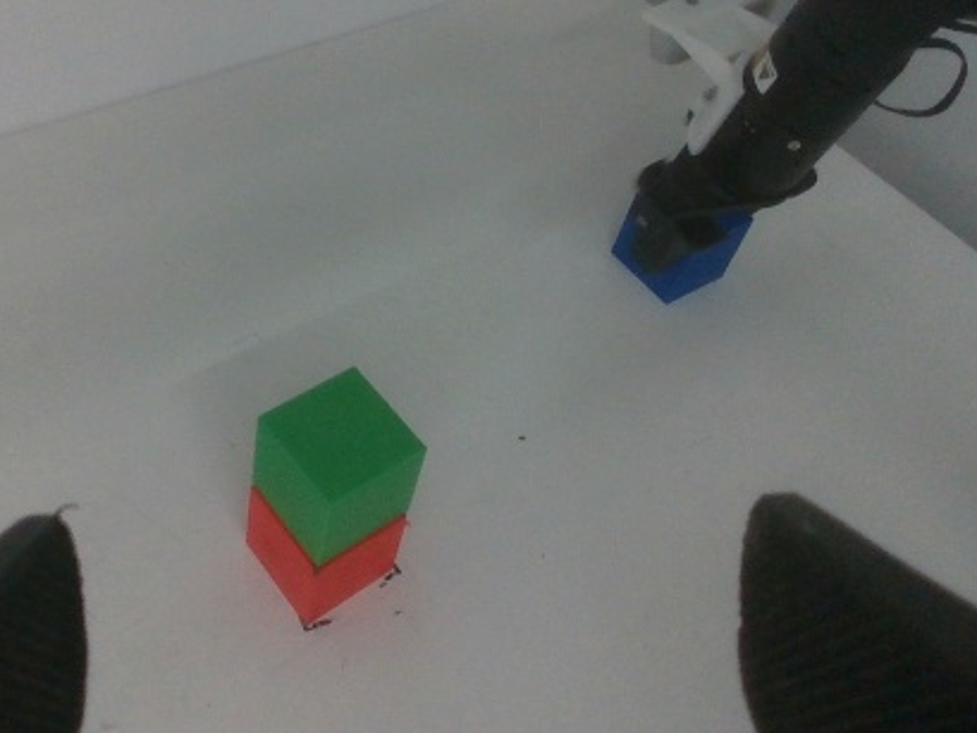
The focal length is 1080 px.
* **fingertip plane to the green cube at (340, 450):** 28.2 centimeters
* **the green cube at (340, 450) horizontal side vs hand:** left
